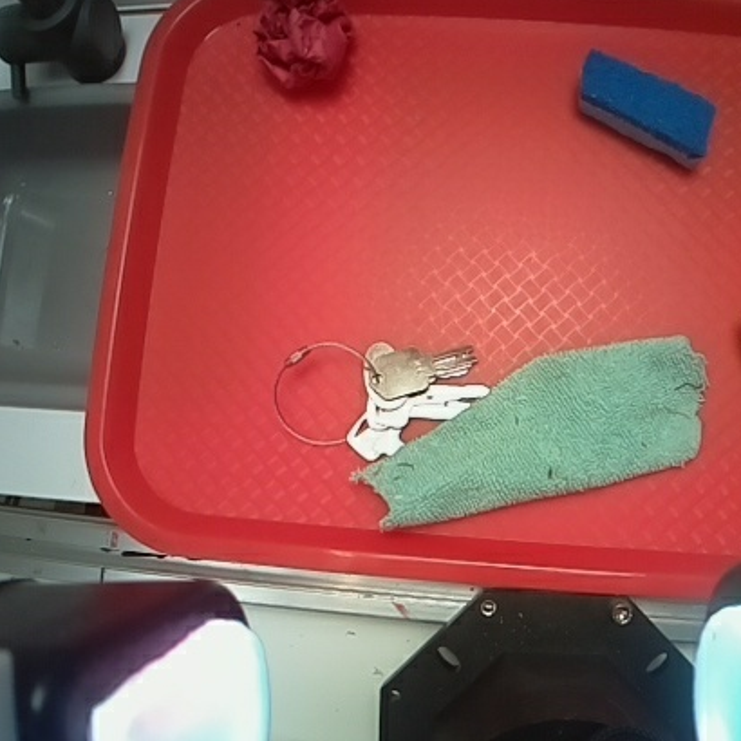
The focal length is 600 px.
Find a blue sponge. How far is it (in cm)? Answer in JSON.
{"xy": [649, 109], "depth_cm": 28.4}
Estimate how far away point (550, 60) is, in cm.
30.4
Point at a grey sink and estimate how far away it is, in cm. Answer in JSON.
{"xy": [11, 270], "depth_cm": 30.8}
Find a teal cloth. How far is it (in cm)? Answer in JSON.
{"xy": [553, 431], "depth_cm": 27.5}
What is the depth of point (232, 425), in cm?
28.7
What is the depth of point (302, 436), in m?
0.286
